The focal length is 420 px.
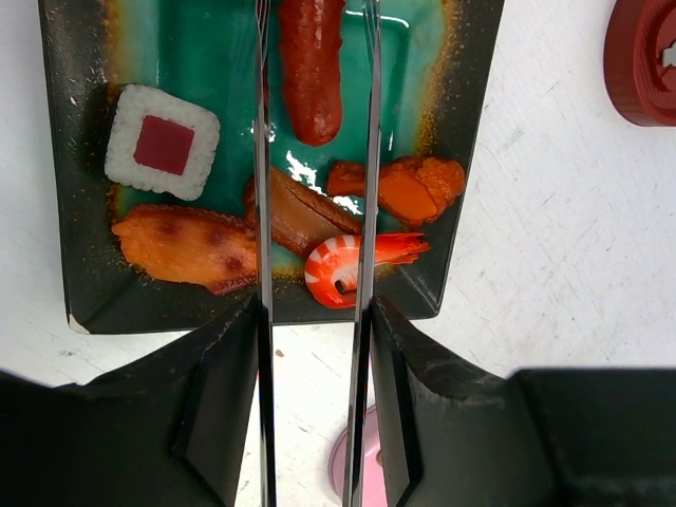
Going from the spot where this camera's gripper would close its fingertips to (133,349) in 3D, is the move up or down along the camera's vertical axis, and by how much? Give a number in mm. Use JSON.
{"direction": "down", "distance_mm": 36}

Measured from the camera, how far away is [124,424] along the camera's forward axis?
5.4 cm

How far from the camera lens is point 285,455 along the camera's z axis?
29.8 centimetres

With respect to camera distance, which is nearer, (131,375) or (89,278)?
(131,375)

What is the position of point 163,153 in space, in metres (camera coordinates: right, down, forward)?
(-0.070, -0.044, 0.174)

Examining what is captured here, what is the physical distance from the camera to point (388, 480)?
0.106m

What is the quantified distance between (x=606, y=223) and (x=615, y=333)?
0.373 ft

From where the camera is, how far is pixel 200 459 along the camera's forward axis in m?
0.084

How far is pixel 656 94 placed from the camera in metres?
0.277

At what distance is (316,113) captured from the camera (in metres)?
0.186

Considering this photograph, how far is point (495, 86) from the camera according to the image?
0.833 ft

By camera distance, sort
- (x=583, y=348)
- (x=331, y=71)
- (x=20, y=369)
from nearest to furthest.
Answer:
(x=331, y=71) < (x=20, y=369) < (x=583, y=348)

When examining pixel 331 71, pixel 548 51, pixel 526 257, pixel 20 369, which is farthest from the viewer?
pixel 526 257

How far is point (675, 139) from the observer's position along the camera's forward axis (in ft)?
1.034

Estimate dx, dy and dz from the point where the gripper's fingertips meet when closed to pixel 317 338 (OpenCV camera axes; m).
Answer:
(-0.003, 0.037, 0.124)

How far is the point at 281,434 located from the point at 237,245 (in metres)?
0.155

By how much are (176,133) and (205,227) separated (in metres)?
0.046

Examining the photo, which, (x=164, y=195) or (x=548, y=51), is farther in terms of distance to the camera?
(x=548, y=51)

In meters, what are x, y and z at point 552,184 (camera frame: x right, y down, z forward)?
(0.158, -0.052, 0.292)

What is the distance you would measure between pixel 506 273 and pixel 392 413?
9.53 inches

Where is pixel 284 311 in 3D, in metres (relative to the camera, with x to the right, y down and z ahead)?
(-0.026, 0.030, 0.234)

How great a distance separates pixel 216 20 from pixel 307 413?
245 mm

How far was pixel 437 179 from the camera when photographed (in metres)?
0.213

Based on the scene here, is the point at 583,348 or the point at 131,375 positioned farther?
the point at 583,348

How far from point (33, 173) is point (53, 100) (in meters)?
0.047

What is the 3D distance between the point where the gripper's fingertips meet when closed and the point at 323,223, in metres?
0.081

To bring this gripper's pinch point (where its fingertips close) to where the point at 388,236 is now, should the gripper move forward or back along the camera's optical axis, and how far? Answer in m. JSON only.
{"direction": "forward", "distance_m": 0.079}
